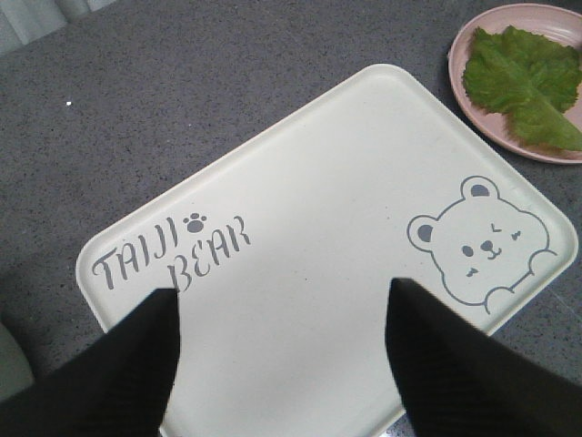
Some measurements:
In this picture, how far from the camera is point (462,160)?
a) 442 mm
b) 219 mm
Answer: a)
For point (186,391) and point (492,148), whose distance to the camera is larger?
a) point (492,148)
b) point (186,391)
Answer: a)
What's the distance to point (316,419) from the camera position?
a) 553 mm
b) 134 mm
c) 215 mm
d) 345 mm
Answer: d)
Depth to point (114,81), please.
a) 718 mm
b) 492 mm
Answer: b)
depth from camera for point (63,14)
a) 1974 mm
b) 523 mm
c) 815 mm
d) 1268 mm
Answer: b)
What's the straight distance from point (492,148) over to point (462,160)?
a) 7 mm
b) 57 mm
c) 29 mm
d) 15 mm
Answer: c)
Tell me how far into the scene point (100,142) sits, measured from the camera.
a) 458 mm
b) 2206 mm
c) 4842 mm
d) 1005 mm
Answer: a)
